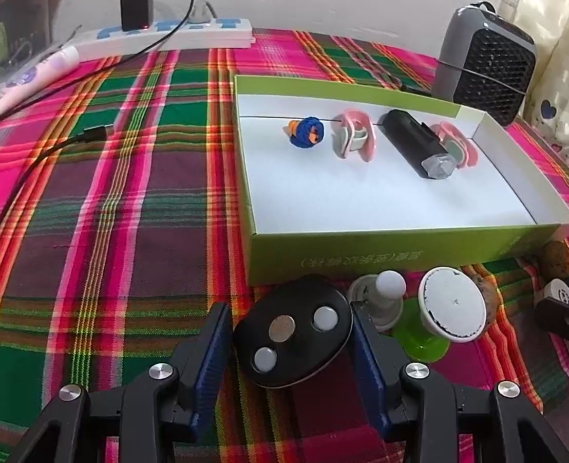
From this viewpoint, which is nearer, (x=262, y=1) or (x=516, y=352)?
(x=516, y=352)

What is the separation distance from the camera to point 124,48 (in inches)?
12.07

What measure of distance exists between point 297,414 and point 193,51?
38.0 cm

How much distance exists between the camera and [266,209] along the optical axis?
16.9cm

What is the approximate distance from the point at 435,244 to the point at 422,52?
0.616 m

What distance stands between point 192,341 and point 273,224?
84 mm

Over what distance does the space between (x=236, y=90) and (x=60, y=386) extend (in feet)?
0.679

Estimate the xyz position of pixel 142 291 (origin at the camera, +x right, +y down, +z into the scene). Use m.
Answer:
(-0.063, 0.027, 0.130)

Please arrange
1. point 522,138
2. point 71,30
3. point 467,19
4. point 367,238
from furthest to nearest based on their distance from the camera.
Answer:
1. point 71,30
2. point 522,138
3. point 467,19
4. point 367,238

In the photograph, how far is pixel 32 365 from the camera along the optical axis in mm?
96

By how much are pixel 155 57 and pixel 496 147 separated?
1.242ft

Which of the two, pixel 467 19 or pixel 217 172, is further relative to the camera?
pixel 467 19

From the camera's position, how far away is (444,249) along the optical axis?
0.141 m

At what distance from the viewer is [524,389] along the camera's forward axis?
116mm

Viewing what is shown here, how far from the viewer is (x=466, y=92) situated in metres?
0.262

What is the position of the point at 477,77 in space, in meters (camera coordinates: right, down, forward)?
(0.194, -0.155, 0.248)

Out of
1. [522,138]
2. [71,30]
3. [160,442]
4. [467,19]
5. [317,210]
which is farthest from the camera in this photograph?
[71,30]

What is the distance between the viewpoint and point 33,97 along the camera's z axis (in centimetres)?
23.3

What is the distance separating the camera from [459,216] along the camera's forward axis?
0.634ft

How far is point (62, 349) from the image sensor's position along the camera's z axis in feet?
0.343

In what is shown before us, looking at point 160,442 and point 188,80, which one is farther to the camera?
point 188,80

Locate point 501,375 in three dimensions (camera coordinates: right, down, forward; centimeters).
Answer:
(11.1, 7.4, 12.2)

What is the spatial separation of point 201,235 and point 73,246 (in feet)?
0.230
